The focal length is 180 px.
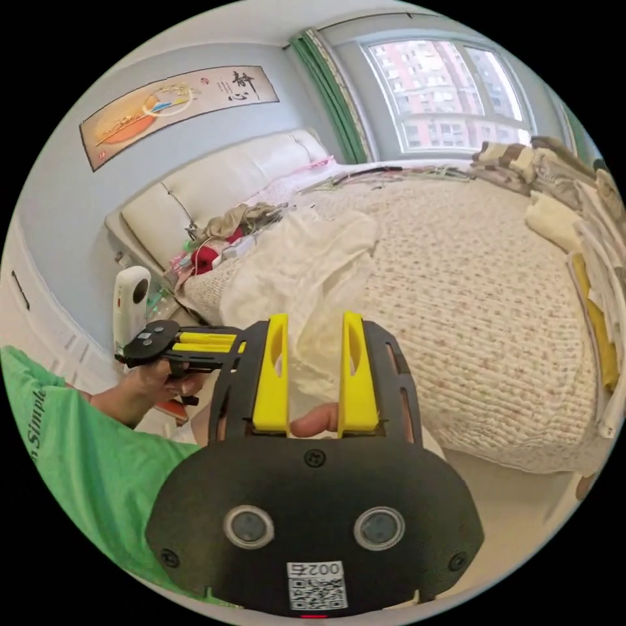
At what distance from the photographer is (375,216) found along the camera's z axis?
57.8cm

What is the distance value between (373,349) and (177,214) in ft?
4.986

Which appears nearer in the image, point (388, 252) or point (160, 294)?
point (388, 252)

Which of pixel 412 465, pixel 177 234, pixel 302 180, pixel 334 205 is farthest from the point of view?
pixel 302 180

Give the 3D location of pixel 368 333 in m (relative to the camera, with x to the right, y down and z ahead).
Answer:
(0.029, 0.009, 0.097)

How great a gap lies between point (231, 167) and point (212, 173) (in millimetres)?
178

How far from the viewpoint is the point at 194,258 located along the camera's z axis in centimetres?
84.7

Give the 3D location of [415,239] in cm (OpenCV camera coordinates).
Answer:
(25.6, -19.9, 40.4)

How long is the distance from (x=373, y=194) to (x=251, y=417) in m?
1.034

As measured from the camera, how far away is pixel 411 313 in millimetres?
272

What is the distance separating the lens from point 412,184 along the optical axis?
75.0 centimetres

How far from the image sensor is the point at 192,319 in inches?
43.71

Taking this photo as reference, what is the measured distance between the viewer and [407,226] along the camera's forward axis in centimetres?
45.9

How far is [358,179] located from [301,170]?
794 mm

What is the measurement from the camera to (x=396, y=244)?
0.416m

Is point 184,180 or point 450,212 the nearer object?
point 450,212

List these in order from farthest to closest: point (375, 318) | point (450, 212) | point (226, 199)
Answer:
point (226, 199) > point (450, 212) > point (375, 318)

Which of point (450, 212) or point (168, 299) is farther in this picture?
point (168, 299)

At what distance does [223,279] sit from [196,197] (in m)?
0.983

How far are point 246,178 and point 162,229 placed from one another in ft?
2.625

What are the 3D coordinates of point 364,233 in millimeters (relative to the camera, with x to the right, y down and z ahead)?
(121, -206, 414)

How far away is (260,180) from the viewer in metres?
1.304

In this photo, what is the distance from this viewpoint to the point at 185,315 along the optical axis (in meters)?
1.052
